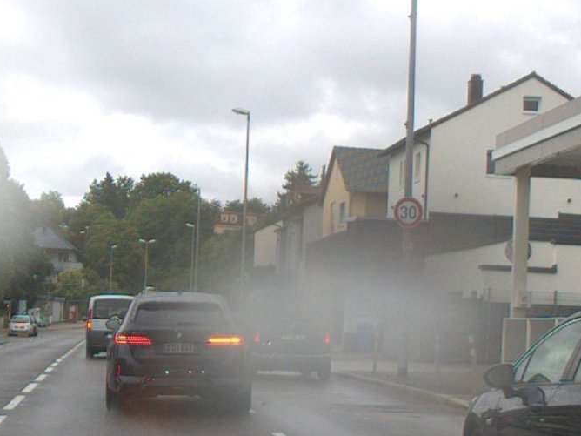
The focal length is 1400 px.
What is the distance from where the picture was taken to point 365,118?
2861 centimetres

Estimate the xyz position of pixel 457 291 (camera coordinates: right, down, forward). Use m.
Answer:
(5.89, 2.50, 50.74)

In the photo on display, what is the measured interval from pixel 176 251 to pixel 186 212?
471 millimetres

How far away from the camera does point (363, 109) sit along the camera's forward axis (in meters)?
28.7

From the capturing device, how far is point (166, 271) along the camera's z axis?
17.2 meters

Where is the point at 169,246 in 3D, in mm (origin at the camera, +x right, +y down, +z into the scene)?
(-1483, 338, 17123)

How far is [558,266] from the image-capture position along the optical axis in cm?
4135

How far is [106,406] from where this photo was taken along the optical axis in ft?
60.9

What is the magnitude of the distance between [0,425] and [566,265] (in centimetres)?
2861

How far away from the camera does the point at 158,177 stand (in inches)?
673

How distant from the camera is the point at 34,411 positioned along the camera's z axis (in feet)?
56.5

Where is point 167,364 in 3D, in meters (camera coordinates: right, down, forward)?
(-1.50, 1.70, 17.03)

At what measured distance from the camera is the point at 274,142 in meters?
28.7

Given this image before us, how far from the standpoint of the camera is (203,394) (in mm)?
17123
